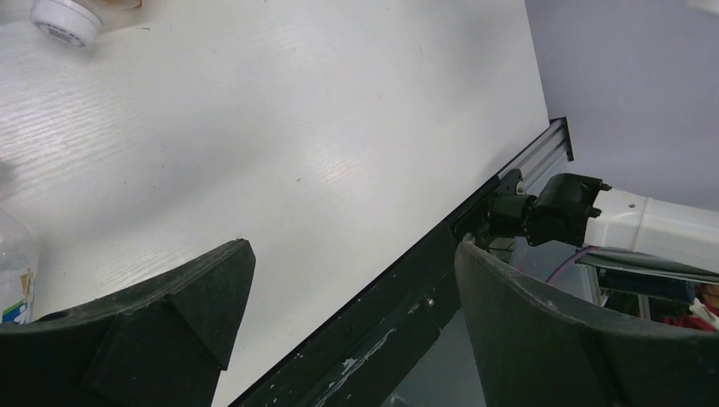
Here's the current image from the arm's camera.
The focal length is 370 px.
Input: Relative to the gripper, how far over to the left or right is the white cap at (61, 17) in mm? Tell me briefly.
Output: Approximately 170 millimeters to the left.
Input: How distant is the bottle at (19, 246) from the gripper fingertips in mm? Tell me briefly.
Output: 191 millimeters in a straight line.
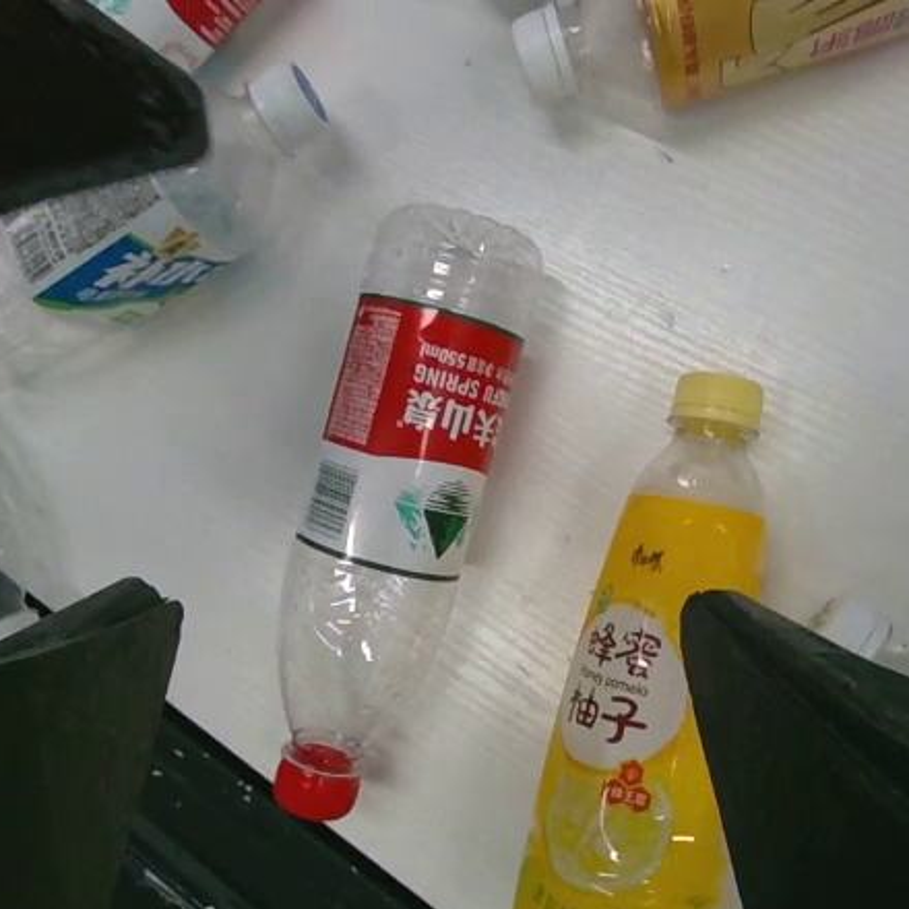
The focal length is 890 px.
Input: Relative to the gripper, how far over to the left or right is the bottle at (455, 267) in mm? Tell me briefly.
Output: Approximately 7 millimeters to the right.
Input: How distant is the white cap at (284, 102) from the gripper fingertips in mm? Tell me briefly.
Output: 254 millimeters in a straight line.
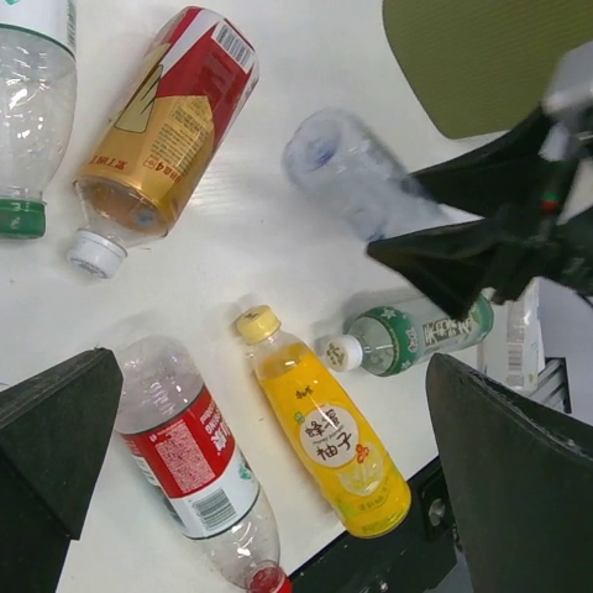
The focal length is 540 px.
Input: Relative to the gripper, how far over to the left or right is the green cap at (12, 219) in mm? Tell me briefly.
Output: Approximately 142 millimeters to the left.
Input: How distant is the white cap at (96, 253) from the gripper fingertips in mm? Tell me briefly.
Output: 197 millimeters in a straight line.
